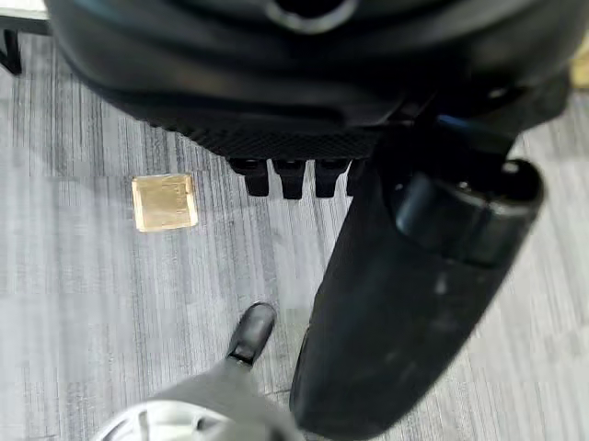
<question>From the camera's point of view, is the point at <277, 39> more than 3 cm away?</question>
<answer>yes</answer>
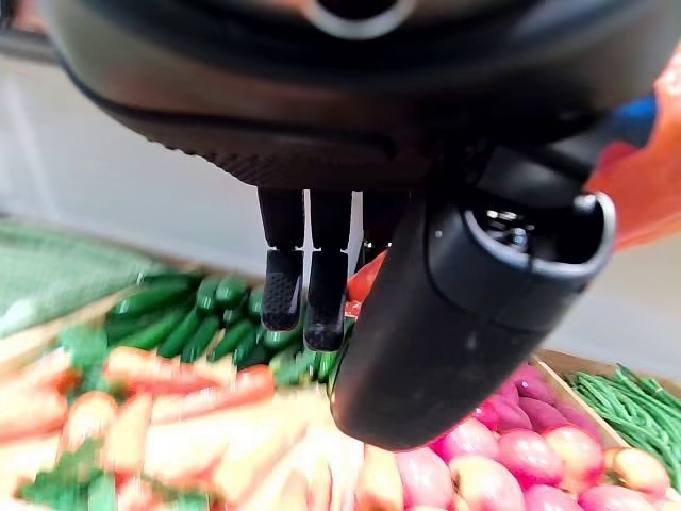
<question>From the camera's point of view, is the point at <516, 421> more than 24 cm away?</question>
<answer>yes</answer>
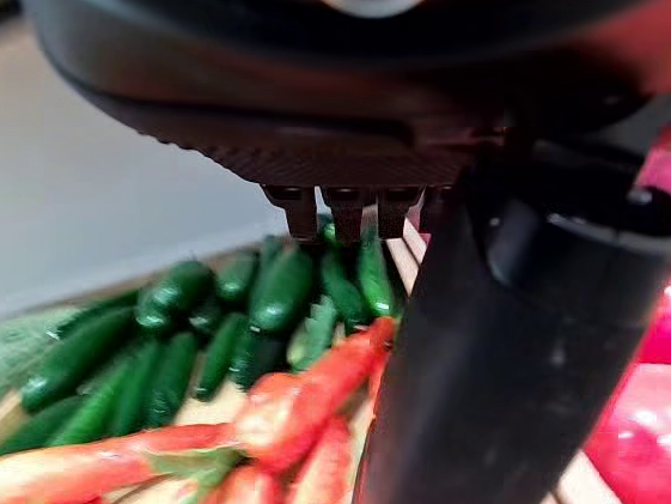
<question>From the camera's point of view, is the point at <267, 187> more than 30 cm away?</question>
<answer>no</answer>
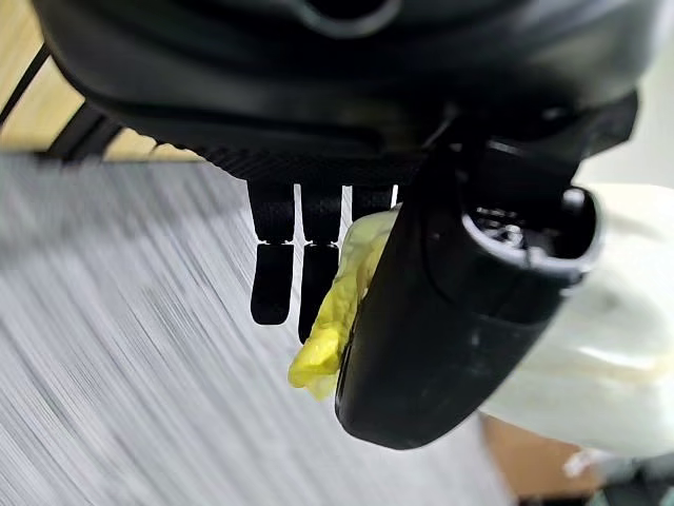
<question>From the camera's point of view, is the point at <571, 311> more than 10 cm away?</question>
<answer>no</answer>
